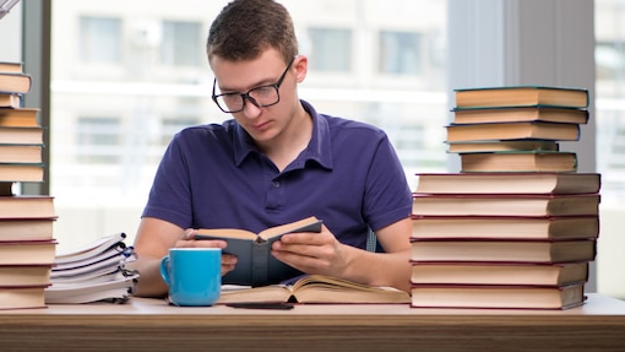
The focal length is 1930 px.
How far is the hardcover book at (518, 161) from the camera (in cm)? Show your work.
Edge pixels: (460, 162), (577, 162)
Real size ~ 16.2 cm
Size in the image = 577 - 460 = 117 px
Depth = focal length * real size / size in the image = 1930 * 16.2 / 117 = 267.2 cm
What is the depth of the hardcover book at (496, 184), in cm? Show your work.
Edge pixels: (417, 183), (601, 183)
Real size ~ 25.1 cm
Size in the image = 601 - 417 = 184 px
Depth = focal length * real size / size in the image = 1930 * 25.1 / 184 = 263.3 cm
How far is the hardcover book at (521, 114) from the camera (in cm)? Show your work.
Edge pixels: (453, 115), (589, 115)
Real size ~ 19.1 cm
Size in the image = 589 - 453 = 136 px
Depth = focal length * real size / size in the image = 1930 * 19.1 / 136 = 271.1 cm
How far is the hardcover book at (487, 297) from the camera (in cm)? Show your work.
Edge pixels: (411, 299), (584, 296)
Real size ~ 23.4 cm
Size in the image = sqrt((584 - 411)**2 + (299 - 296)**2) = 173 px
Depth = focal length * real size / size in the image = 1930 * 23.4 / 173 = 261.1 cm
